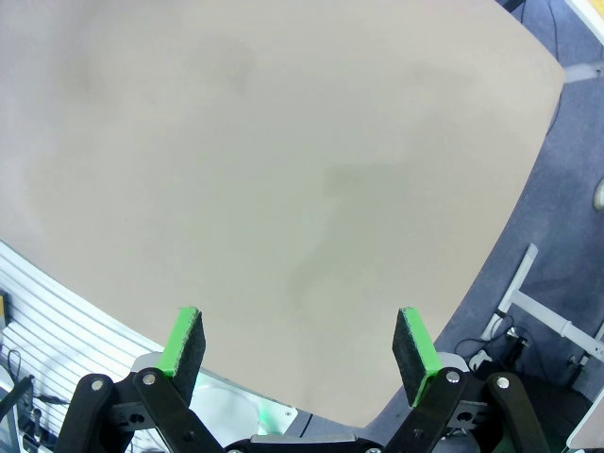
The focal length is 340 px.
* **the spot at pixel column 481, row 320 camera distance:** 1262 millimetres
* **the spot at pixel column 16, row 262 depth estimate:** 450 millimetres
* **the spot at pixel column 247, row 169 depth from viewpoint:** 344 millimetres
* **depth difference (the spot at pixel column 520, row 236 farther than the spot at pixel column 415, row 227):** 825 millimetres
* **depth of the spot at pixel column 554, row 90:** 351 millimetres
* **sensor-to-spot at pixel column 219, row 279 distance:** 362 millimetres
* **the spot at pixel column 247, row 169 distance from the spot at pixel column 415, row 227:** 194 millimetres
